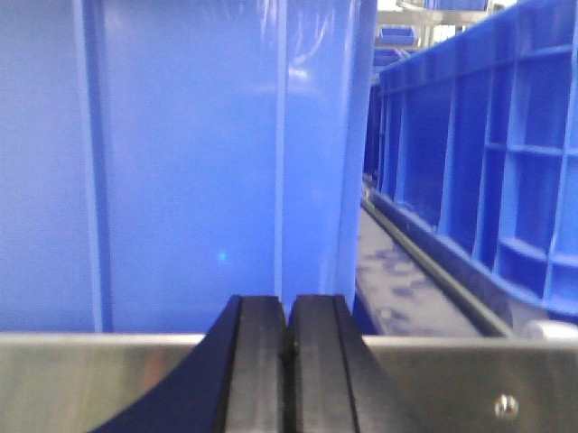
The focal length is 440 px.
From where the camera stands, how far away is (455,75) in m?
0.34

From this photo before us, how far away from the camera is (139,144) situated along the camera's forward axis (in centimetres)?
18.9

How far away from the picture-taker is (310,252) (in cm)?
20.5

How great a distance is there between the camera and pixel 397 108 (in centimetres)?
48.7

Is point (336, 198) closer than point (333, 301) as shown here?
No

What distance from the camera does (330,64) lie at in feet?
0.61

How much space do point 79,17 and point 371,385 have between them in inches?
6.61

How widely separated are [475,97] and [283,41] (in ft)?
0.59

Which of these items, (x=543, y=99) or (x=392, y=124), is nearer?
(x=543, y=99)

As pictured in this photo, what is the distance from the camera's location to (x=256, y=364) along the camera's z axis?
8.3 cm

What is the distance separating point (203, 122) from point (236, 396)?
0.13m

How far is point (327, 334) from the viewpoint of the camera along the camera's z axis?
0.297 ft

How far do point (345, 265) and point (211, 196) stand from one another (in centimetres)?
7.2

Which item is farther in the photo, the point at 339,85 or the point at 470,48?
the point at 470,48

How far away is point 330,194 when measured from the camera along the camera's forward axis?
0.20 meters

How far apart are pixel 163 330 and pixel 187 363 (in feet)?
0.45

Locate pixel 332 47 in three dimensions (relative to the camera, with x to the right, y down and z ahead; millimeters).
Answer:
(23, -62, 186)

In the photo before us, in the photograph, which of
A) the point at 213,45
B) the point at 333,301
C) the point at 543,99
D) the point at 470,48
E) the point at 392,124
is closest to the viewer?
the point at 333,301

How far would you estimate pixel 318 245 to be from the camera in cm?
20.4

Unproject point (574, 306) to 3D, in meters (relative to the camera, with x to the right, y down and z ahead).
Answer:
(0.151, 0.056, 0.229)

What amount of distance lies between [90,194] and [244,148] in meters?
0.07

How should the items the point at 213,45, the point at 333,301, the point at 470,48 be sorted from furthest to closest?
the point at 470,48
the point at 213,45
the point at 333,301

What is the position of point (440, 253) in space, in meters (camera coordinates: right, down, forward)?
(0.124, 0.044, 0.343)
